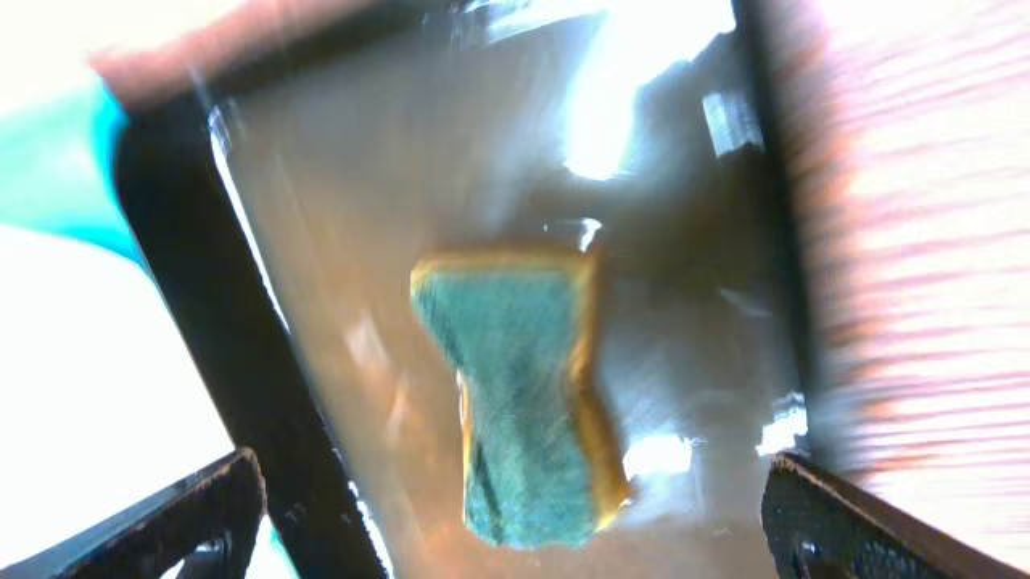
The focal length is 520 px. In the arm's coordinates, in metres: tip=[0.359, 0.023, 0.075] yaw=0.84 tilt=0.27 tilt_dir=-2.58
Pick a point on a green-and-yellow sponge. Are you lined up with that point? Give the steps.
Green-and-yellow sponge: at (523, 402)
Spot straight below the gripper: (566, 339)
Gap right in the image ≈ -0.012 m
Gap up in the image ≈ -0.021 m
Image right, in the arm's axes = (cos(yaw), sin(yaw)) = (cos(0.84), sin(0.84)) = (0.667, 0.745)
Image up, in the arm's axes = (-sin(yaw), cos(yaw)) = (-0.745, 0.667)
Move = gap right · image right + gap up · image up = -0.012 · (0.667, 0.745) + (-0.021) · (-0.745, 0.667) = (0.008, -0.023) m
New position = tip + move = (0.359, 0.023) + (0.008, -0.023) = (0.367, 0.000) m
Length of the move = √(0.008² + (-0.023)²) = 0.024 m
Lined up (within 0.02 m)? 0.024 ≥ 0.02, so no
